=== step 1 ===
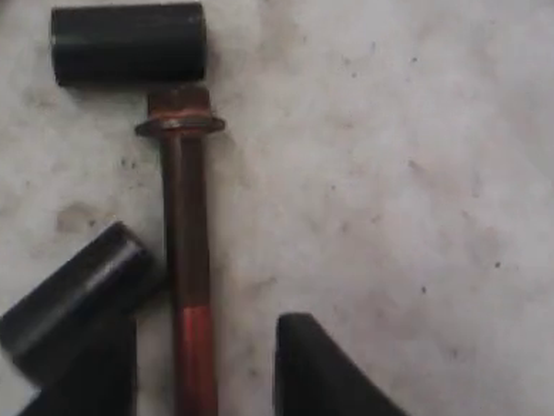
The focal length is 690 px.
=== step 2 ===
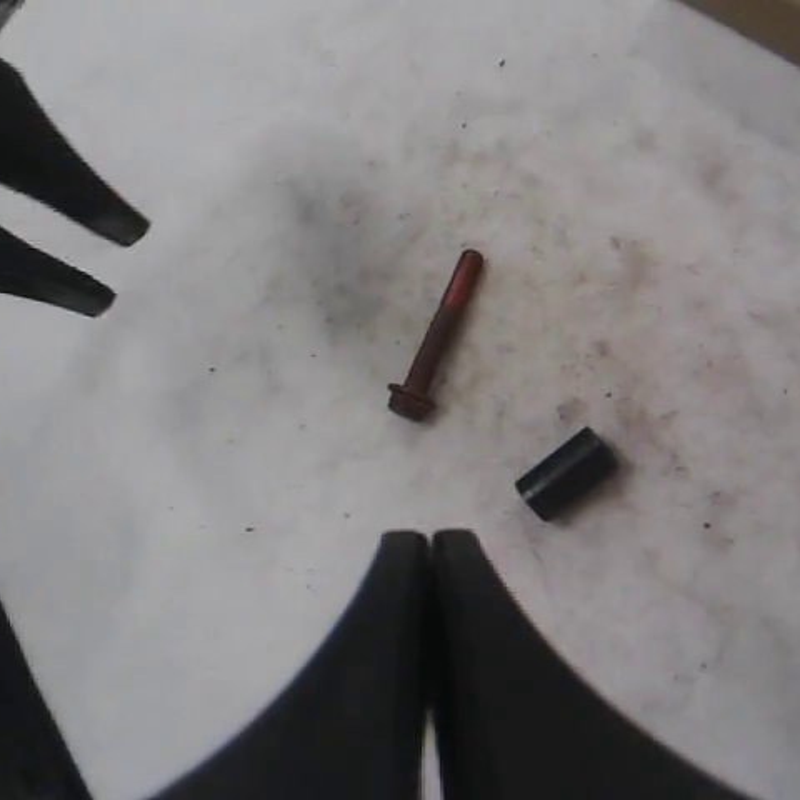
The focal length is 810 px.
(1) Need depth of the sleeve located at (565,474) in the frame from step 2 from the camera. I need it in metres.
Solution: 0.280
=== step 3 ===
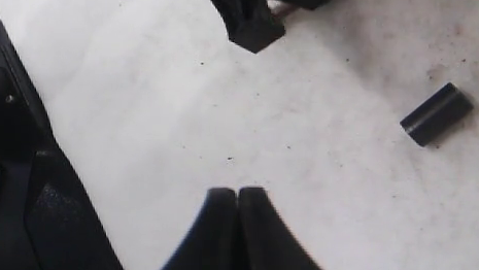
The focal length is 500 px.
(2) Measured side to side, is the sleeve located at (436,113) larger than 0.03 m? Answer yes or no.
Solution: No.
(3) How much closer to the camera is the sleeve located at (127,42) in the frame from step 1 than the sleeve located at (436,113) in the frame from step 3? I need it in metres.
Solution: 0.110
